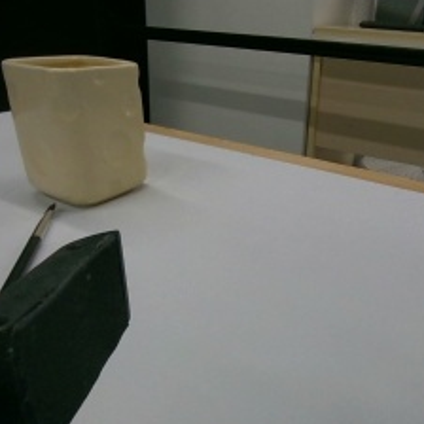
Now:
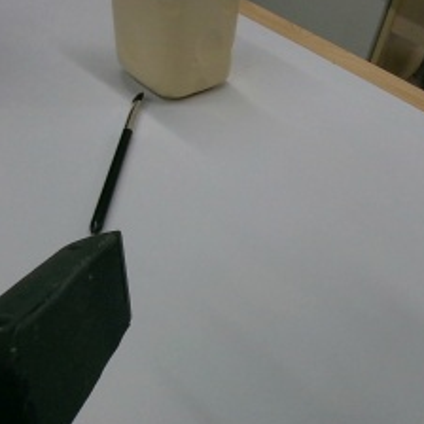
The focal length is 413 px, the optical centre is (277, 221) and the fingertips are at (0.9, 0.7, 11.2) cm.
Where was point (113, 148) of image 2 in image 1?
[16, 255]
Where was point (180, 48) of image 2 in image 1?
[86, 150]
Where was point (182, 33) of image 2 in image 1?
[85, 135]
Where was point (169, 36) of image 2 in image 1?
[72, 140]
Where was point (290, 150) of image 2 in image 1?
[220, 227]
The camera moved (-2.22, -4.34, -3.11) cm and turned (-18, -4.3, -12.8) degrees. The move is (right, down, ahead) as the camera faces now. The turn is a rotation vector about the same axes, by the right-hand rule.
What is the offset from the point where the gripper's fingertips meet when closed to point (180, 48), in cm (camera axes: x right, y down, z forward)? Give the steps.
Match in image 1: (86, 150)
Lens distortion: small
Without the rotation = (86, 150) rotated by (18, 4.3, 12.8) degrees = (138, -34)
Parallax in y = -34 - 48 = -82 px
Pixels from centre = -34 - 221 = -255 px
Depth = (focal length × move down - pixels from centre × move ahead) / parallax = (413 × (-4.34) - (-255) × (-3.11)) / (-82) = (-1792.42 - 793.05) / (-82) = -2585.47 / (-82) = 31.5 cm
Right of the camera = (x - centre x) × depth / focal length = (180 - 277) × 31.5 / 413 = -7.4 cm
Down from the camera = (y - centre y) × depth / focal length = (48 - 221) × 31.5 / 413 = -13.2 cm
Offset = (right, down, depth) - fingertips = (-7.4, -13.2, 31.5) - (0.9, 0.7, 11.2) = (-8.3, -13.9, 20.3) cm
Between the fingers? no
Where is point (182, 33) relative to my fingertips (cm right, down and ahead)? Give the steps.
Match in image 1: (85, 135)
Lens distortion: small
Without the rotation = (85, 135) rotated by (18, 4.3, 12.8) degrees = (139, -53)
Parallax in y = -53 - 33 = -86 px
Pixels from centre = -53 - 221 = -274 px
Depth = (focal length × move down - pixels from centre × move ahead) / parallax = (413 × (-4.34) - (-274) × (-3.11)) / (-86) = (-1792.42 - 852.14) / (-86) = -2644.56 / (-86) = 30.8 cm
Right of the camera = (x - centre x) × depth / focal length = (182 - 277) × 30.8 / 413 = -7.1 cm
Down from the camera = (y - centre y) × depth / focal length = (33 - 221) × 30.8 / 413 = -14.0 cm
Offset = (right, down, depth) - fingertips = (-7.1, -14.0, 30.8) - (0.9, 0.7, 11.2) = (-8.0, -14.7, 19.6) cm
Between the fingers? no
